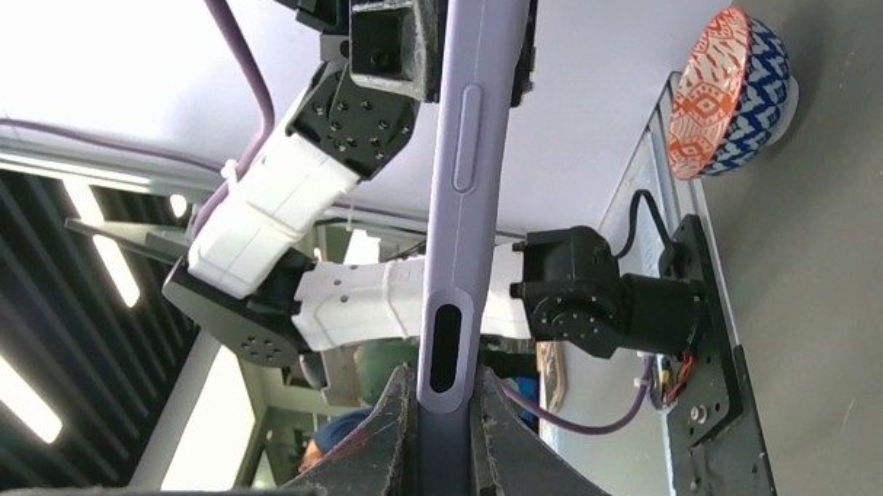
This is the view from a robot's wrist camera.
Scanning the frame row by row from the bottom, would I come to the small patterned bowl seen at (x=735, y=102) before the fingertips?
no
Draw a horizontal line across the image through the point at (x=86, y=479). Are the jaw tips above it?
yes
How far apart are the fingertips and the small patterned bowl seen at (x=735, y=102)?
11.9 inches
